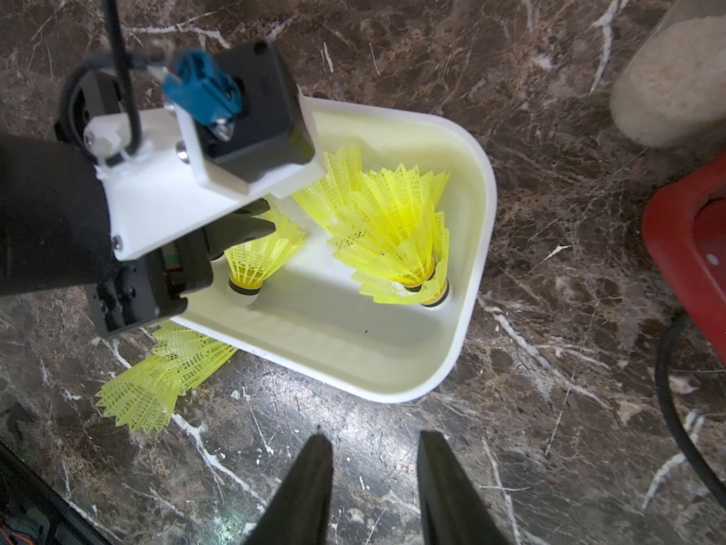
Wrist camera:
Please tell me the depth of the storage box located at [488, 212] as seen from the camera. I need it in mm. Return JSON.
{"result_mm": 168}

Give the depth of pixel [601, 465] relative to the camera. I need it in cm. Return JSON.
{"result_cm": 20.8}

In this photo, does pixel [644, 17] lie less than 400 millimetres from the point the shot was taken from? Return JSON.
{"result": true}

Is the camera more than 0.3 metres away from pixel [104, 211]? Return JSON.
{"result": false}

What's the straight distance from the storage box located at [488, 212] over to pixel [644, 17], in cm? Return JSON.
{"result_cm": 17.9}

